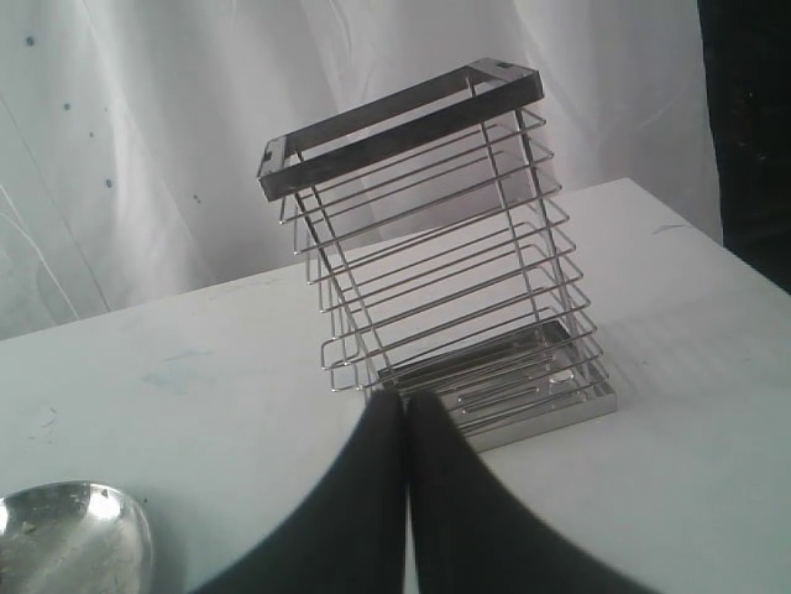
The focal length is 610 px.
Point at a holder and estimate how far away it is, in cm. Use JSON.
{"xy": [433, 260], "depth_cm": 64.7}
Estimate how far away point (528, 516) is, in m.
0.076
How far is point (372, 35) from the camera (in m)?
0.703
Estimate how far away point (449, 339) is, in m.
0.506
